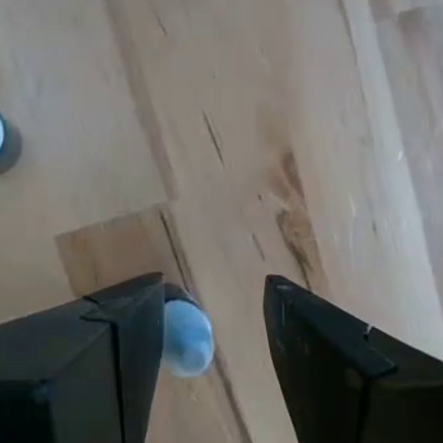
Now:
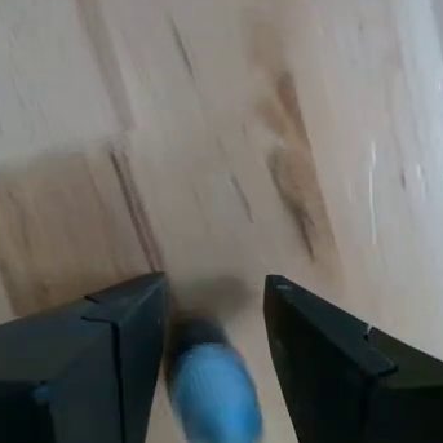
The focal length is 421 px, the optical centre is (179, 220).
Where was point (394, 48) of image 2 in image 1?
[367, 133]
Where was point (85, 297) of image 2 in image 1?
on the gripper
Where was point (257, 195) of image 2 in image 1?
[269, 245]
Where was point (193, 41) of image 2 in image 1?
[220, 131]
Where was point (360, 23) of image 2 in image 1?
[342, 115]
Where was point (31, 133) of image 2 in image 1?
[101, 203]
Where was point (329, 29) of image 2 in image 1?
[320, 119]
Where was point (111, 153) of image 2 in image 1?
[161, 216]
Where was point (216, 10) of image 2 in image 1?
[237, 108]
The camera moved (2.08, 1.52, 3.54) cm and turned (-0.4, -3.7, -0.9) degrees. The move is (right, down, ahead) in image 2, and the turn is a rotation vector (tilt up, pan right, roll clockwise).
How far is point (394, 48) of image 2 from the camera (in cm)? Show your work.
Match in image 1: (367, 133)
Lens distortion: small
Corrected for the turn = (367, 133) rotated by (0.4, 3.7, 0.9) degrees = (402, 130)
Shift in y = 130 - 48 = 82 px
Pixels from centre = 130 - 220 = -90 px
Depth = (focal length * move down - pixels from centre * move ahead) / shift = (421 * 1.52 - (-90) * 3.54) / 82 = (639.92 - (-318.6)) / 82 = 958.52 / 82 = 11.7 cm
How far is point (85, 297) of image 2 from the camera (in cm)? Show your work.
Match in image 1: it moves with the camera, so can't triangulate
Estimated depth ≈ 9.2 cm
